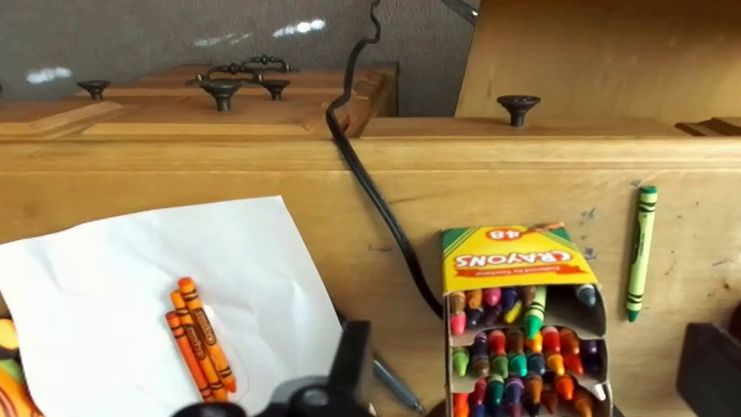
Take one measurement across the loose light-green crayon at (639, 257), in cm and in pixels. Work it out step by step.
Actual size ≈ 8.9 cm
Endpoints: (631, 322), (649, 185)
Size in pixels = √((649 - 631)² + (322 - 185)²) = 138 px
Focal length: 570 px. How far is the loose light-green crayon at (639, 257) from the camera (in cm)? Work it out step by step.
Depth = focal length · actual size / size in pixels = 570 · 8.9 / 138 = 36.8 cm
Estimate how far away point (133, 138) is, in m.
0.355
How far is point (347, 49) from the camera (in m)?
1.013
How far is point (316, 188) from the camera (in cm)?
34.2
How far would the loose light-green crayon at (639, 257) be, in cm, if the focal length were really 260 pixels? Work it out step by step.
Depth = focal length · actual size / size in pixels = 260 · 8.9 / 138 = 16.8 cm
